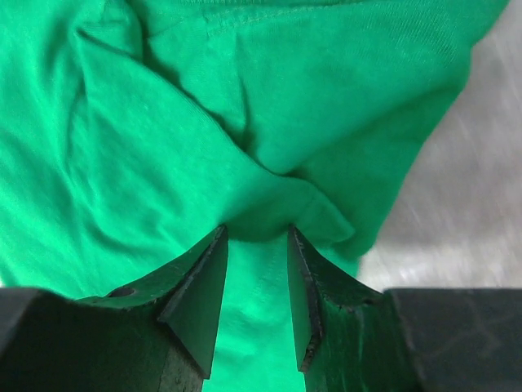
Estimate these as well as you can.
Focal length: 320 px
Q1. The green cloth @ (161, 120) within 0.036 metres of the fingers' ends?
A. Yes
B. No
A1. B.

